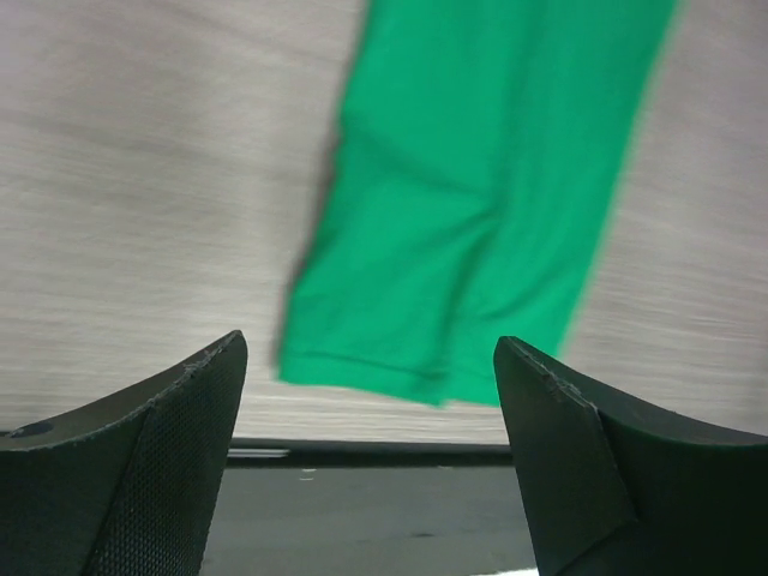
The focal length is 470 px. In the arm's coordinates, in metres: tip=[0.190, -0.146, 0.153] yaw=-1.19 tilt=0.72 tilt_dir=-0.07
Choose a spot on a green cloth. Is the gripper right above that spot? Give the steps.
Green cloth: pixel (489, 111)
Spot straight below the gripper: (290, 267)
Offset right in the picture: about 0.123 m
Offset up in the picture: about 0.092 m
Picture right, in the arm's axes = (cos(yaw), sin(yaw)) = (cos(-1.19), sin(-1.19)) = (0.372, -0.928)
Picture up, in the arm's axes = (-sin(yaw), cos(yaw)) = (0.928, 0.372)
Move = offset right * picture right + offset up * picture up = 0.123 * (0.372, -0.928) + 0.092 * (0.928, 0.372) = (0.131, -0.080) m
Goal = tip + move = (0.190, -0.146) + (0.131, -0.080) = (0.321, -0.226) m
Length of the move = sqrt(0.131^2 + (-0.080)^2) = 0.153 m
Lined up (within 0.02 m)? 0.153 >= 0.02, so no
